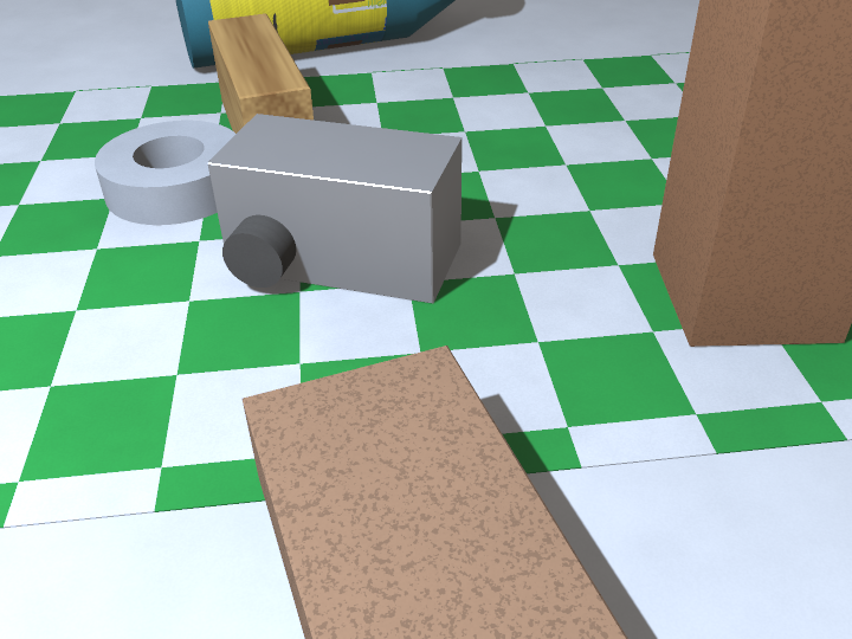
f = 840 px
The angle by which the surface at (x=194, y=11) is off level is 75 degrees.
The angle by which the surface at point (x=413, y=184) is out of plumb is 88 degrees.
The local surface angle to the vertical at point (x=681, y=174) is 0 degrees.
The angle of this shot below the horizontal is 39 degrees.
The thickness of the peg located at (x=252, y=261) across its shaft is 1.0 inches.
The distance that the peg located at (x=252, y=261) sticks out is 0.5 inches.
